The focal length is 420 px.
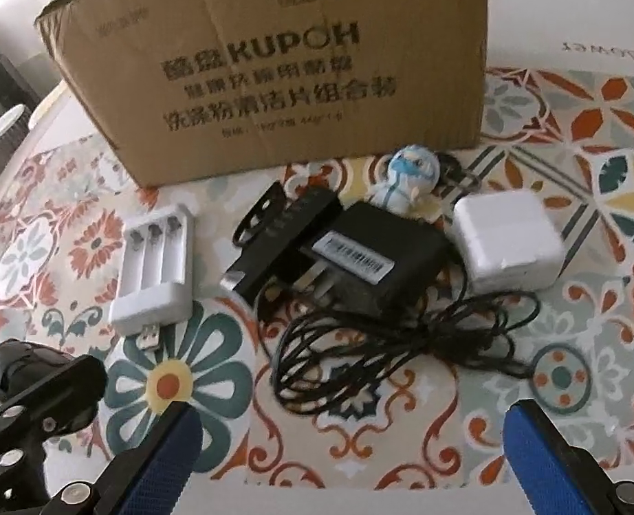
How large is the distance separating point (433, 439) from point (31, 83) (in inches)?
84.98

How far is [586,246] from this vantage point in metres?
0.19

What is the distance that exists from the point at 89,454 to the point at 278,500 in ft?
0.35

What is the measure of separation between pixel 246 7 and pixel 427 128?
12.0 centimetres

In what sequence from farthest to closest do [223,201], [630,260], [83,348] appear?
[223,201] → [83,348] → [630,260]

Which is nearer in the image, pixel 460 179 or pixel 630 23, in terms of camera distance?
pixel 460 179

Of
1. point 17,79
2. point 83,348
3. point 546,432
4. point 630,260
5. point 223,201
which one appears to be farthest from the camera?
point 17,79

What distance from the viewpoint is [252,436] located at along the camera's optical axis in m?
0.17

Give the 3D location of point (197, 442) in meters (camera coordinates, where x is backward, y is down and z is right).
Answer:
(-0.104, 0.049, -0.033)

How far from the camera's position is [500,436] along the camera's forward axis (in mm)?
147

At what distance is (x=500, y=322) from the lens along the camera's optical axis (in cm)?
16.3

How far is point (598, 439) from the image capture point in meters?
0.13

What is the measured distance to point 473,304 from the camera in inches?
6.68

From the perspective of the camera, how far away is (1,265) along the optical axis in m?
0.29

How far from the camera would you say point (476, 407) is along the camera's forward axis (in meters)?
0.16

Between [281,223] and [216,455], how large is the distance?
0.362ft

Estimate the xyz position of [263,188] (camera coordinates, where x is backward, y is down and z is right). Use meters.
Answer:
(-0.258, -0.043, -0.033)

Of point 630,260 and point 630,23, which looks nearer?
point 630,260

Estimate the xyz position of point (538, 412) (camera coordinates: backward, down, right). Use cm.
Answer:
(-9.2, 3.9, 5.6)

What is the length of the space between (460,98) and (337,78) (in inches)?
2.60

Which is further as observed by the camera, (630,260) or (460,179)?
(460,179)

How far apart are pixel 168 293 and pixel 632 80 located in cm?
38.0

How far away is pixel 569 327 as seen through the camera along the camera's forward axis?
0.17m
